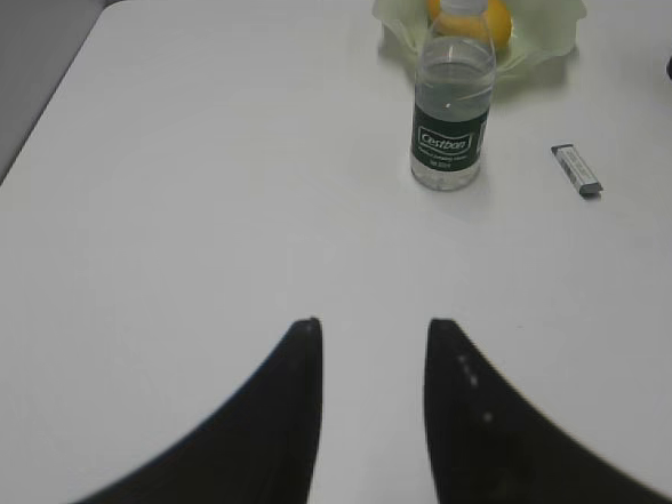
[request] When adding a border on one side to centre the eraser near (577, 172), which side gets the border, right or left?
[reply] right
[request] In the image, which direction should the bottle near (452, 93) be nudged to increase its distance from the eraser near (577, 172), right or left?
[reply] left
[request] In pixel coordinates with the origin at the top-left and y increasing downward, which has the larger y value: the bottle near (452, 93) or the eraser near (577, 172)?
[reply] the eraser
